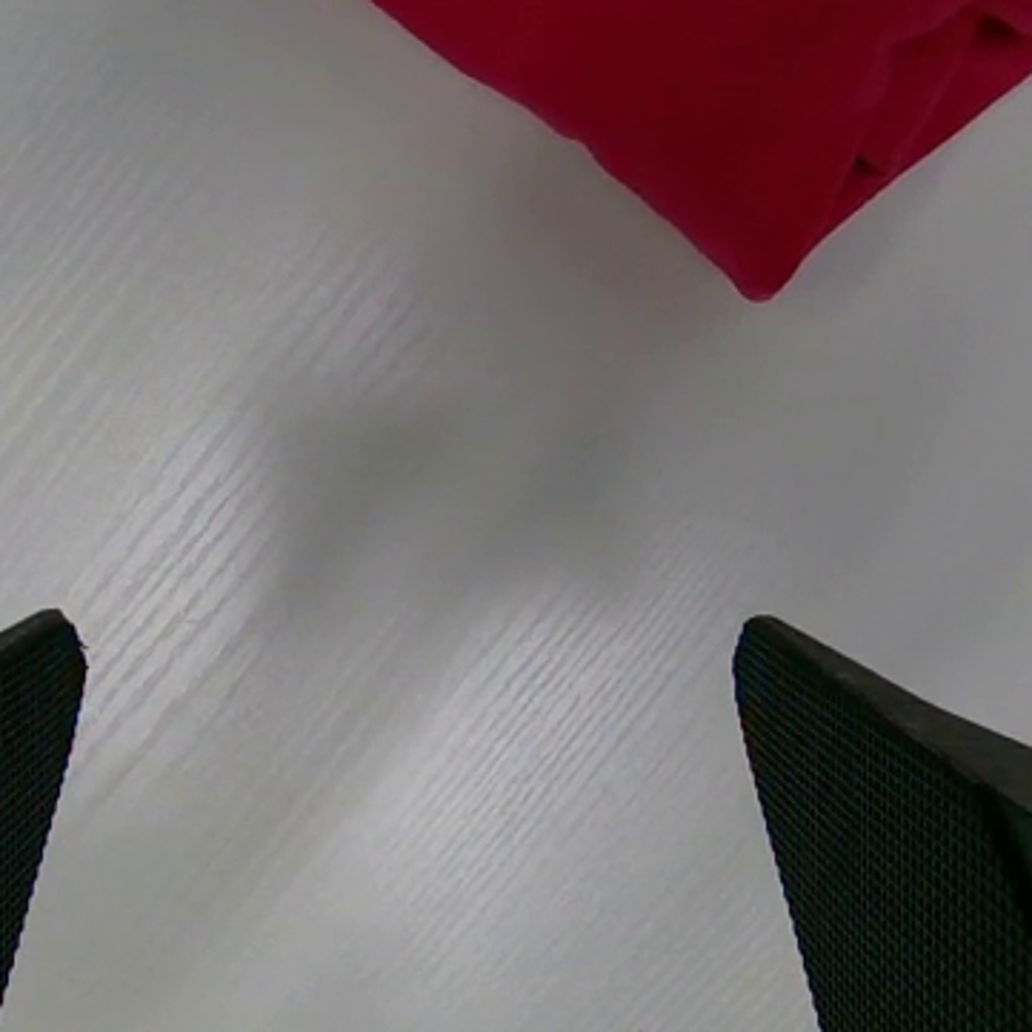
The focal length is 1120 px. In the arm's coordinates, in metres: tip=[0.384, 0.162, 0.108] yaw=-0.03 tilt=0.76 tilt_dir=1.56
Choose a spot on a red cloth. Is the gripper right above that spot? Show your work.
Red cloth: at (764, 10)
Where the gripper would land: (415, 545)
Gap right in the image ≈ 0.061 m
Gap up in the image ≈ 0.099 m
Image right, in the arm's axes = (cos(yaw), sin(yaw)) = (cos(-0.03), sin(-0.03)) = (1.000, -0.030)
Image up, in the arm's axes = (-sin(yaw), cos(yaw)) = (0.030, 1.000)
Move = gap right * image right + gap up * image up = 0.061 * (1.000, -0.030) + 0.099 * (0.030, 1.000) = (0.064, 0.097) m
Target = tip + move = (0.384, 0.162) + (0.064, 0.097) = (0.448, 0.259) m
Distance to move = sqrt(0.064^2 + 0.097^2) = 0.116 m
Lined up (within 0.02 m)? 0.116 >= 0.02, so no
